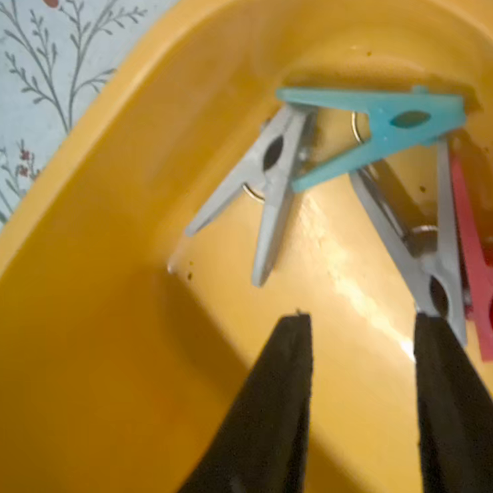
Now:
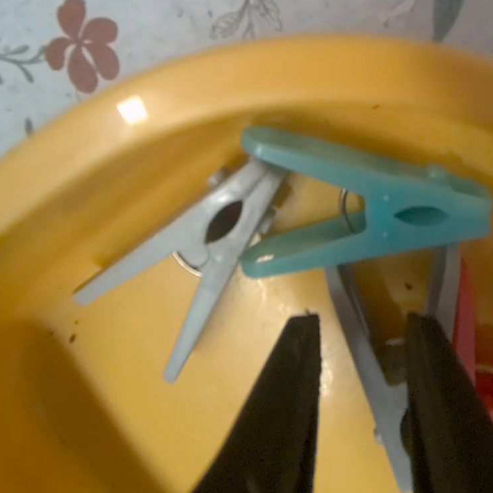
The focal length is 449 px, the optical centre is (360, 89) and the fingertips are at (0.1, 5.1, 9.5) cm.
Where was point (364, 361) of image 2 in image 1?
[394, 249]
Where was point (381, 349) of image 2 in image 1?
[407, 235]
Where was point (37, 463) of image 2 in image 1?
[177, 374]
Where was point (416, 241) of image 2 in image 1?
[410, 140]
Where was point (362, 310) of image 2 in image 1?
[389, 210]
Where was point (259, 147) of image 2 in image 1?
[286, 92]
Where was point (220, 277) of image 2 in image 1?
[277, 194]
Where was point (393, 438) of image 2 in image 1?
[426, 308]
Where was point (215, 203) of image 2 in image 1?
[265, 140]
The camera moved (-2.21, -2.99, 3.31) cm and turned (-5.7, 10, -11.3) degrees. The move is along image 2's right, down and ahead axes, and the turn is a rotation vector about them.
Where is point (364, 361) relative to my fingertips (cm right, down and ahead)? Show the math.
In image 1: (394, 249)
Lens distortion: small
Without the rotation = (394, 249) rotated by (5.7, -10, 11.3) degrees = (289, 197)
Shift in y = 197 - 361 = -164 px
Pixels from centre = 197 - 89 = 108 px
Depth = (focal length × move down - pixels from centre × move ahead) / shift = (449 × (-2.99) - 108 × 3.31) / (-164) = (-1342.51 - 357.48) / (-164) = -1699.99 / (-164) = 10.4 cm
Right of the camera ≈ 0.1 cm
Down from the camera ≈ 5.9 cm
From the fingertips = (right, down, depth) - fingertips = (0.1, 5.9, 10.4) - (0.1, 5.1, 9.5) = (0.0, 0.8, 0.9) cm
Between the fingers? maybe
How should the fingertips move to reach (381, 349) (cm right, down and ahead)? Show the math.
In image 1: (407, 235)
Lens distortion: small
Without the rotation = (407, 235) rotated by (5.7, -10, 11.3) degrees = (304, 186)
Shift in y = 186 - 349 = -163 px
Pixels from centre = 186 - 89 = 97 px
Depth = (focal length × move down - pixels from centre × move ahead) / shift = (449 × (-2.99) - 97 × 3.31) / (-163) = (-1342.51 - 321.07) / (-163) = -1663.58 / (-163) = 10.2 cm
Right of the camera ≈ 0.5 cm
Down from the camera ≈ 5.5 cm
From the fingertips = (right, down, depth) - fingertips = (0.5, 5.5, 10.2) - (0.1, 5.1, 9.5) = (0.4, 0.4, 0.7) cm
Between the fingers? yes
